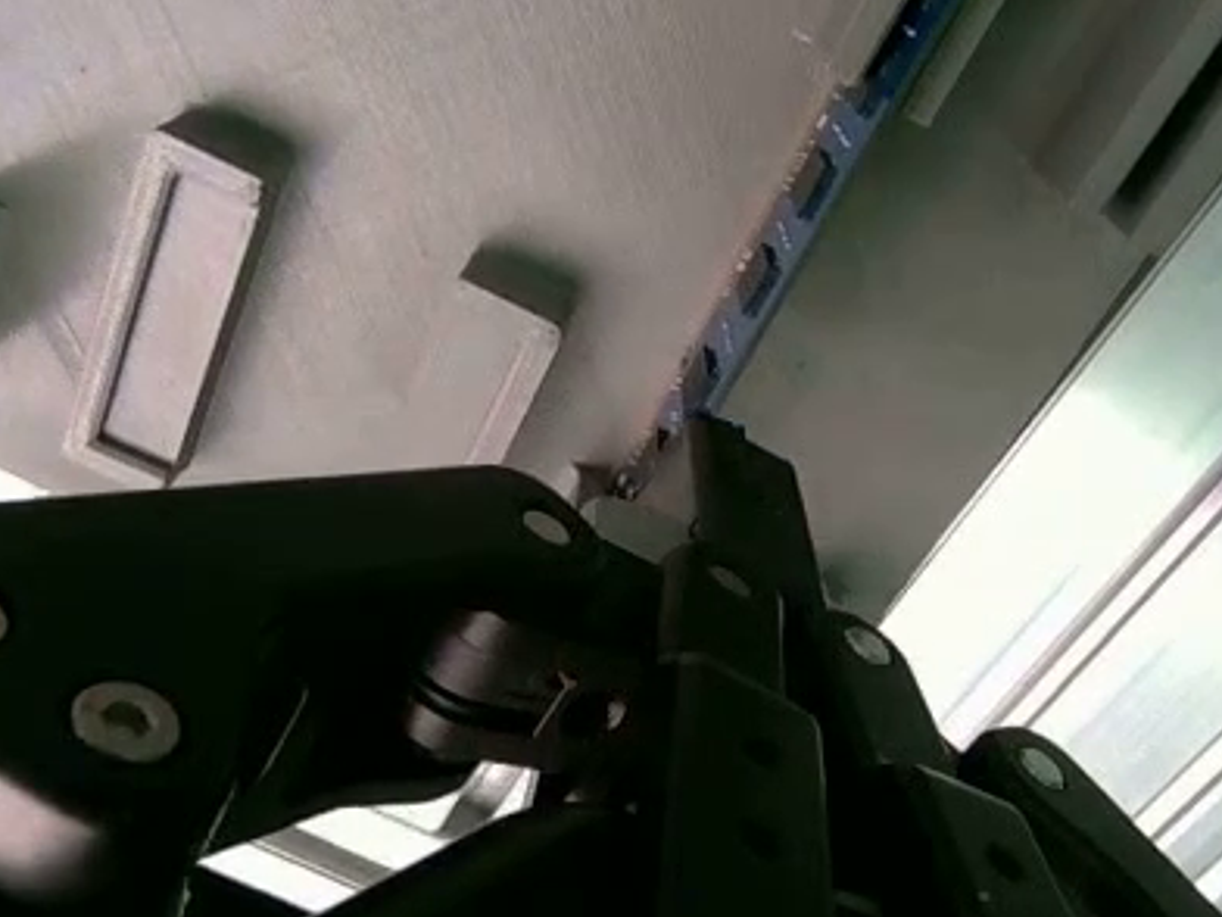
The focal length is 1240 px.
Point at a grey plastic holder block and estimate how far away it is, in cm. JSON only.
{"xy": [213, 169], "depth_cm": 17.2}
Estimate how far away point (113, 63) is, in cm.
17.6
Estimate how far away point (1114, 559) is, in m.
0.215
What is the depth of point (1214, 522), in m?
0.210
